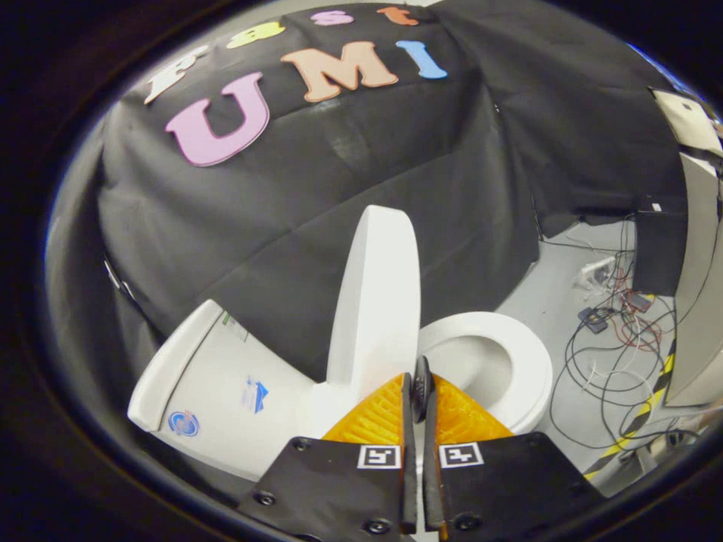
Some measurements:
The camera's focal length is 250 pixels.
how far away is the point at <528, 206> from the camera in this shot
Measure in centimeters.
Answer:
88.6cm
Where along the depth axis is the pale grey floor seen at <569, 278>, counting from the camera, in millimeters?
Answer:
677mm
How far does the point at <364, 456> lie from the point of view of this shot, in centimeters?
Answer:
5.9cm
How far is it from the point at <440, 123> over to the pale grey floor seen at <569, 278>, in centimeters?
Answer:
81.1cm
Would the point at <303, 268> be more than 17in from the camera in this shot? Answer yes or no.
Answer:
yes
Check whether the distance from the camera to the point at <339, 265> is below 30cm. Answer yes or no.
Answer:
no
